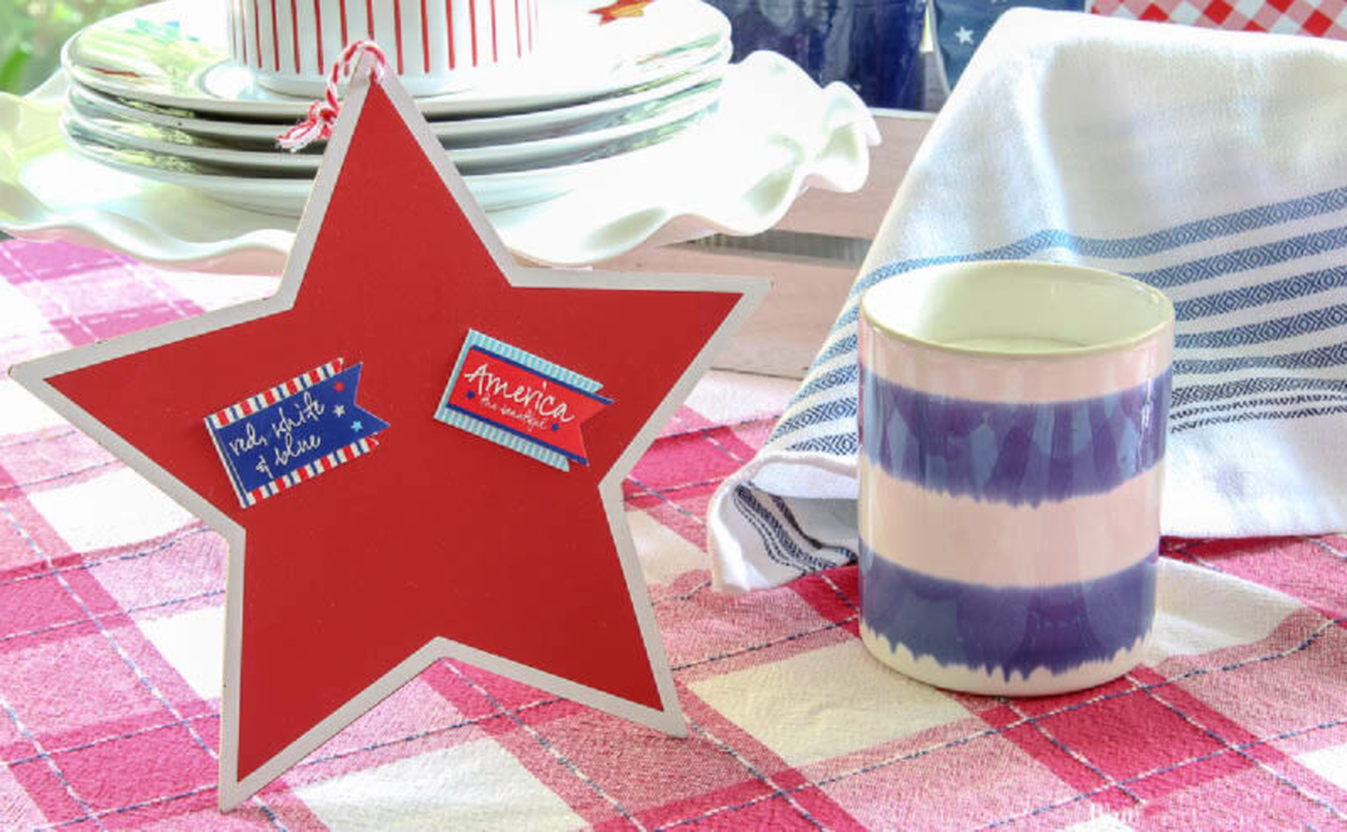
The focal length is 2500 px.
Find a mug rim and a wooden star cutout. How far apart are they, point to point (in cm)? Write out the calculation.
Mug rim: at (1041, 266), depth ≈ 74.0 cm
Wooden star cutout: at (426, 475), depth ≈ 68.3 cm
Offset in the image plane ≈ 18.6 cm
Depth offset = 74.0 − 68.3 = 5.7 cm
Total distance = √(offset in the image plane² + depth offset²) = √(18.6² + 5.7²) = 19.5 cm
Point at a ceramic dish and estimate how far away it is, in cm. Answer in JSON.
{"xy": [443, 130], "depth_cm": 69.9}
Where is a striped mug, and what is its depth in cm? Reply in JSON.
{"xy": [1011, 472], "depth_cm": 69.2}
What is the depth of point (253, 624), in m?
0.668
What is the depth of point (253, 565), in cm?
66.5
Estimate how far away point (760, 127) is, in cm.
78.5
